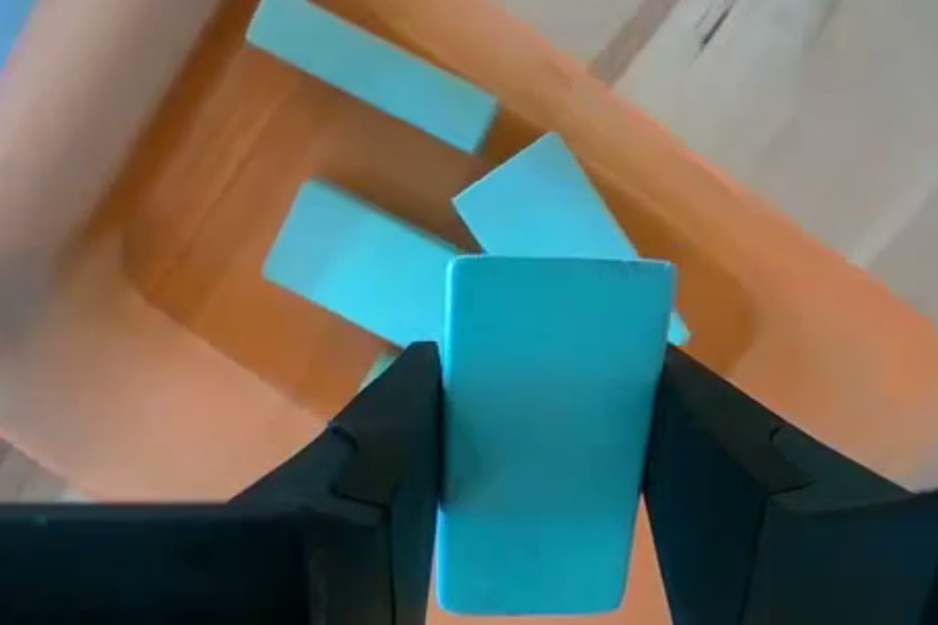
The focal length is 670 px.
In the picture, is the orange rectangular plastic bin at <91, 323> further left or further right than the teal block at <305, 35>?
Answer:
left
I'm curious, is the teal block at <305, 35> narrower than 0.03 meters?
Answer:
yes
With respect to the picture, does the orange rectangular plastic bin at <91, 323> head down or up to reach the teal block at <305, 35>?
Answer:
up
